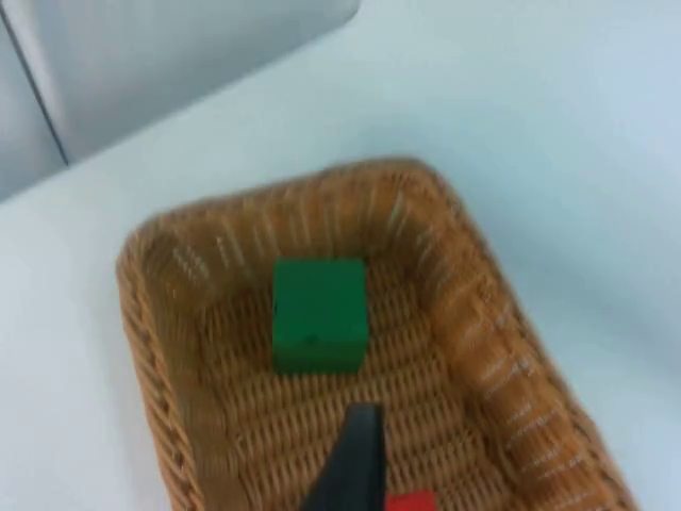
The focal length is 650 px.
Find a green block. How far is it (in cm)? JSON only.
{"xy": [320, 330], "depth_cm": 33.5}
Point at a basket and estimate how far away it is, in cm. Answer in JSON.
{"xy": [487, 430], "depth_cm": 36.3}
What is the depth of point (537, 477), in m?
0.339
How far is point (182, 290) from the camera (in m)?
0.374
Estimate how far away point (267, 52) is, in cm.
54.4
